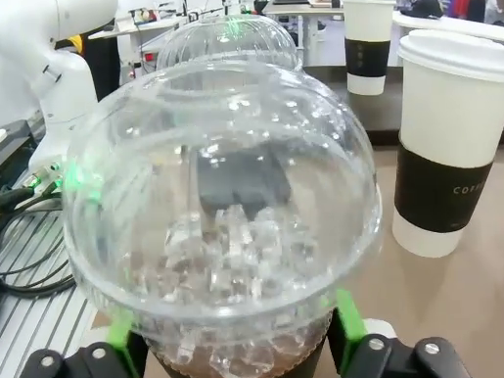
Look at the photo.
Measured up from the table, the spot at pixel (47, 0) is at 219mm.
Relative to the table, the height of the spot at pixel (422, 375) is 102mm.
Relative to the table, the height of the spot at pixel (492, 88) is 148mm.
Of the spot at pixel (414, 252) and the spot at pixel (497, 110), the spot at pixel (414, 252) is lower.
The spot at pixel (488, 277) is 0mm above the table.
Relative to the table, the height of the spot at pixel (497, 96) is 143mm.
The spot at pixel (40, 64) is 119mm above the table.
